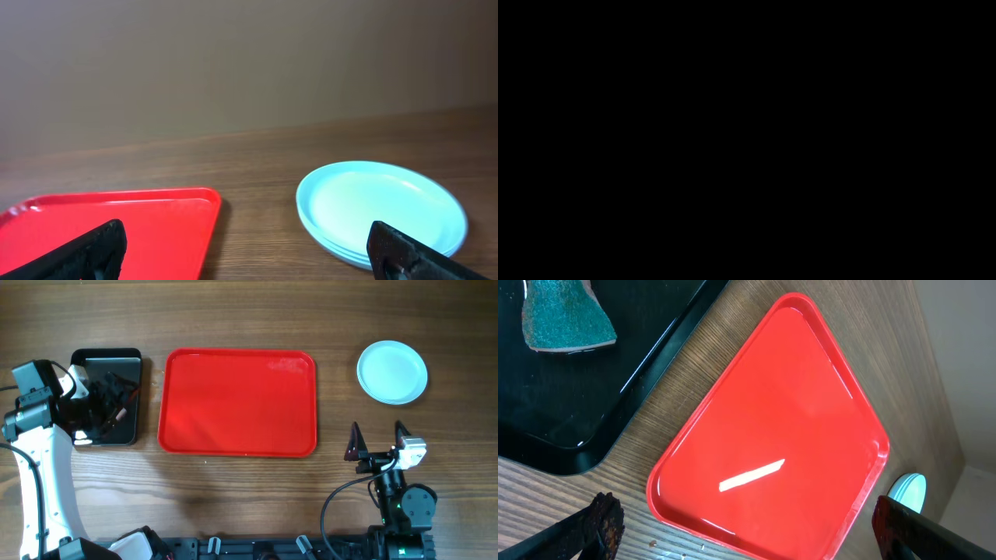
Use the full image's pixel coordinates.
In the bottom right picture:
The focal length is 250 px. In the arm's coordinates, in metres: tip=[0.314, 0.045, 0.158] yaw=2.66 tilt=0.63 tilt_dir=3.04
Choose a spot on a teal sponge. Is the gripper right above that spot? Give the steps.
Teal sponge: at (565, 315)
Spot straight below the gripper: (642, 419)
Offset right in the image ≈ -0.048 m
Offset up in the image ≈ 0.083 m
Image right, in the arm's axes = (cos(yaw), sin(yaw)) = (cos(2.66), sin(2.66)) = (-0.886, 0.463)
Image up, in the arm's axes = (-sin(yaw), cos(yaw)) = (-0.463, -0.886)
Move = offset right · image right + offset up · image up = -0.048 · (-0.886, 0.463) + 0.083 · (-0.463, -0.886) = (0.004, -0.096) m
Target = tip + move = (0.314, 0.045) + (0.004, -0.096) = (0.318, -0.051) m
Length of the move = √(0.004² + (-0.096)²) = 0.096 m
Lined up (within 0.02 m)? 0.096 ≥ 0.02, so no
